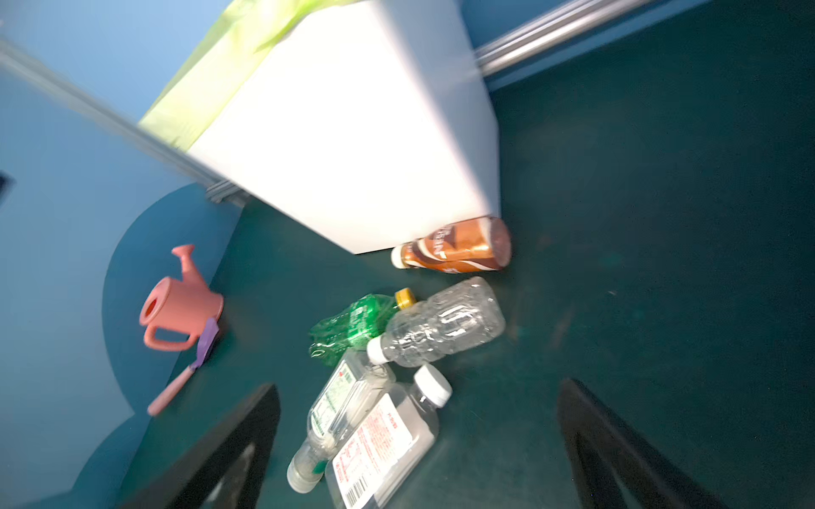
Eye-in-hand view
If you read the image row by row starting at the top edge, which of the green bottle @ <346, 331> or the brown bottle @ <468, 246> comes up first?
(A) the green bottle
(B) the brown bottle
(B) the brown bottle
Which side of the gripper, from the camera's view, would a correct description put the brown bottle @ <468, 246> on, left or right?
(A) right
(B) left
(A) right
